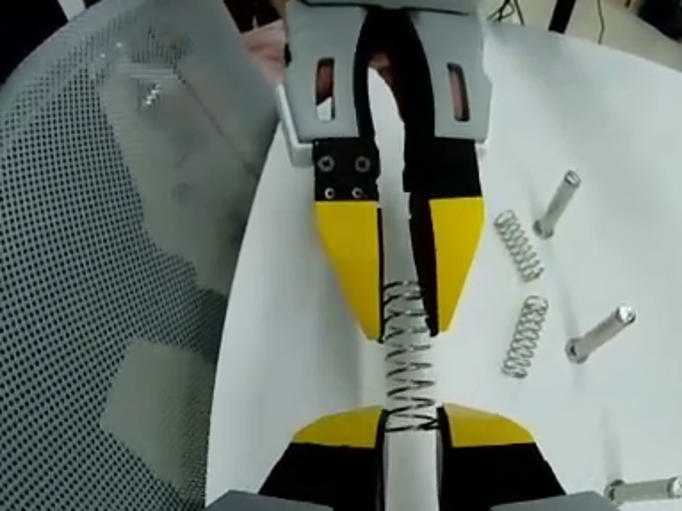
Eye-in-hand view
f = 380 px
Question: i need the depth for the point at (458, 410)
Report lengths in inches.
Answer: about 4.1 in

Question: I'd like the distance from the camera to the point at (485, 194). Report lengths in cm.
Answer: about 27.1 cm

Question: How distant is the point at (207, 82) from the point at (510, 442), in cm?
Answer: about 30.2 cm

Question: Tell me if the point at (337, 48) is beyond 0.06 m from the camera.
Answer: yes

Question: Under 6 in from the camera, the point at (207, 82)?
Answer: no

